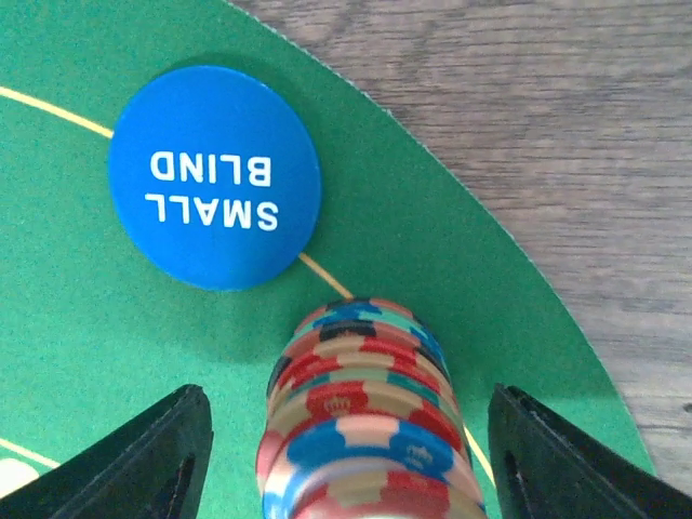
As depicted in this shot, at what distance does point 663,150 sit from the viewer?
8.6 centimetres

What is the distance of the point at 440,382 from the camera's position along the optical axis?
3.24 inches

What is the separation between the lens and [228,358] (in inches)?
4.28

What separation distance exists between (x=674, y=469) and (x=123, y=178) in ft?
0.492

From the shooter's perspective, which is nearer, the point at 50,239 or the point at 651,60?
the point at 651,60

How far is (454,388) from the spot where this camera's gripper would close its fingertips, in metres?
0.027

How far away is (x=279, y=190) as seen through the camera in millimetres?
92

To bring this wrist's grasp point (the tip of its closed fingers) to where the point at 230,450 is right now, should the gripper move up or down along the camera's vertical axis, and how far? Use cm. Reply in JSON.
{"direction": "down", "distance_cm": 1.9}

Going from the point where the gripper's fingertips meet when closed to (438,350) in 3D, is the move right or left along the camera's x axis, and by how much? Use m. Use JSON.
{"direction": "right", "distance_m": 0.020}

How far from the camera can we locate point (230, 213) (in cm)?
9.5

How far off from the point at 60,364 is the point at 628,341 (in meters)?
0.146

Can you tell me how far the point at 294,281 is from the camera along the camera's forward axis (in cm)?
10.1

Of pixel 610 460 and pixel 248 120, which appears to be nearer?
pixel 610 460

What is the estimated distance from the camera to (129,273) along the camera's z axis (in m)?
0.106

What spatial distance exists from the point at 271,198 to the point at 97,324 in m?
0.061

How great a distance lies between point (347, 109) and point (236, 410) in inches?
3.21

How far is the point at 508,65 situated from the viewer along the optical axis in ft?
0.279

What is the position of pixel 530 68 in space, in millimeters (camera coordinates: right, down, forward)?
(38, -39, 85)

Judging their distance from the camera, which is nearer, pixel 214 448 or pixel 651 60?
pixel 651 60

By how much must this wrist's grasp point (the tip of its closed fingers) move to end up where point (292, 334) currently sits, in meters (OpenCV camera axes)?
(-0.014, -0.016, 0.010)

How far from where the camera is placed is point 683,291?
93 mm

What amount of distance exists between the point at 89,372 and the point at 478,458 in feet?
0.352

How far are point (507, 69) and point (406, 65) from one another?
21 millimetres

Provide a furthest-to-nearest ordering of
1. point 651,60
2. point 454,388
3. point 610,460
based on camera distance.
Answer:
point 454,388 → point 651,60 → point 610,460

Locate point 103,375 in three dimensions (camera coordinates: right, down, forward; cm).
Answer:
(-6.6, 3.2, 11.5)

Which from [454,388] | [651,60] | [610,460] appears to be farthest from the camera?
[454,388]

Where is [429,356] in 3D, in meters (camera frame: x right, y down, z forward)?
(0.018, 0.020, 0.086)
